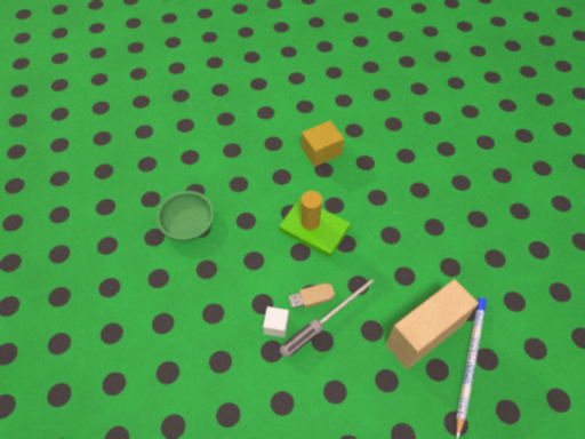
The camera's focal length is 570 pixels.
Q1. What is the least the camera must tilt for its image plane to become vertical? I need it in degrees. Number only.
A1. 59

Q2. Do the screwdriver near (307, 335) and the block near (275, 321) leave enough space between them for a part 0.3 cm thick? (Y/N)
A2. Y

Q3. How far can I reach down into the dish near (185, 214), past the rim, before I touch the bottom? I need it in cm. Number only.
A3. 0.9

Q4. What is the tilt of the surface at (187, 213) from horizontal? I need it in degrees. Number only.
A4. 0

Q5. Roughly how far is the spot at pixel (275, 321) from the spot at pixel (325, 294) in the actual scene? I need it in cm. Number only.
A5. 6.0

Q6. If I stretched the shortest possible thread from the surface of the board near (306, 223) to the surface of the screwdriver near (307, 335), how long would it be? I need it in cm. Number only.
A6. 4.6

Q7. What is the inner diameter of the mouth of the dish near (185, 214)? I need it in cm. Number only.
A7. 5.4

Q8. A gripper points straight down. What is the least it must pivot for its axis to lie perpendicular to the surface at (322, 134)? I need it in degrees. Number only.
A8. 0

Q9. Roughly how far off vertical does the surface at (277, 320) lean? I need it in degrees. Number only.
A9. 90

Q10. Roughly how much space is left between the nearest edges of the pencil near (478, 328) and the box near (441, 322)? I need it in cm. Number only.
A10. 0.9

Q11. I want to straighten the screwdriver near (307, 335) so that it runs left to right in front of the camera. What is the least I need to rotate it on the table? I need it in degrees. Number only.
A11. 40

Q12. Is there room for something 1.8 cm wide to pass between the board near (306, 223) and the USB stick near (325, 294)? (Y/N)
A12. Y

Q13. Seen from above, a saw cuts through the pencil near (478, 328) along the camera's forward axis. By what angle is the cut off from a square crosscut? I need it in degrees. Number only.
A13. 71

